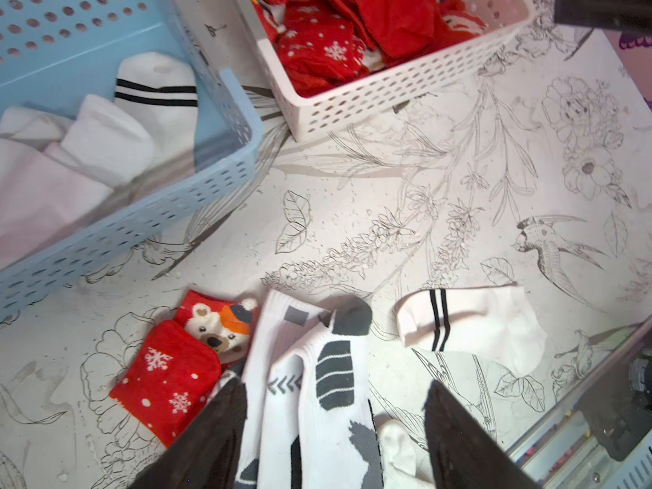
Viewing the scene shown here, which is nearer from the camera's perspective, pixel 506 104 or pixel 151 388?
pixel 151 388

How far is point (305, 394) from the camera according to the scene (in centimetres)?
23.5

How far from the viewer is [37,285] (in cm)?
21.8

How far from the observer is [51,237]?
8.19 inches

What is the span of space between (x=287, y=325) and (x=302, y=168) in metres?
0.158

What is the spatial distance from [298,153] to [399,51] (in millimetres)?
152

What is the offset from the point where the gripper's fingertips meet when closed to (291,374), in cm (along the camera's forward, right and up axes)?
(14.7, -3.3, -5.7)

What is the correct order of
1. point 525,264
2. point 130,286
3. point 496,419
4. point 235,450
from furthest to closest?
1. point 525,264
2. point 496,419
3. point 130,286
4. point 235,450

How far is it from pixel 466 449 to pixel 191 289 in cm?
26.8

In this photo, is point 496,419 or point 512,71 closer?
point 496,419

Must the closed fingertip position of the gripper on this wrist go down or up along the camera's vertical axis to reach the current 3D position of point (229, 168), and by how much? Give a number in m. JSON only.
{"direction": "up", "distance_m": 0.108}

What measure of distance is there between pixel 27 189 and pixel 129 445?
0.704 ft

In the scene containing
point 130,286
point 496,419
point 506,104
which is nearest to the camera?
point 130,286

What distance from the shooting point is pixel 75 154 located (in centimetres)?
23.2

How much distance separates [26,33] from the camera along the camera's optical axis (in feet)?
0.820

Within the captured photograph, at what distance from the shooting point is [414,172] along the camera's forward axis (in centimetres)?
32.9

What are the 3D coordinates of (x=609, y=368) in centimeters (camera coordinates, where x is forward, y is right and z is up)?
(32.7, 35.1, -14.3)

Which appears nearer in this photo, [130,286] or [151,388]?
[151,388]

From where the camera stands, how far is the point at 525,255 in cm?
33.6

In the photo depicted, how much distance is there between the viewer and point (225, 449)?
0.082m

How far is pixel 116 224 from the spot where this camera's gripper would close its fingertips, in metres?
0.196

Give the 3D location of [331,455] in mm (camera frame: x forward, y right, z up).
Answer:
(246, 5, -176)

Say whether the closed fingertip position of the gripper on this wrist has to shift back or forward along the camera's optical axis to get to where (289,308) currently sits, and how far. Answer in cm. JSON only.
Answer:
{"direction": "forward", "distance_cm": 16.8}

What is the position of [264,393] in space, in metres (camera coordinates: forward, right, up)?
(0.244, -0.053, -0.121)

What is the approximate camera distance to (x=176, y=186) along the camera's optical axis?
20.5cm

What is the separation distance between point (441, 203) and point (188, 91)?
301 millimetres

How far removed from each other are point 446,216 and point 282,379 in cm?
24.7
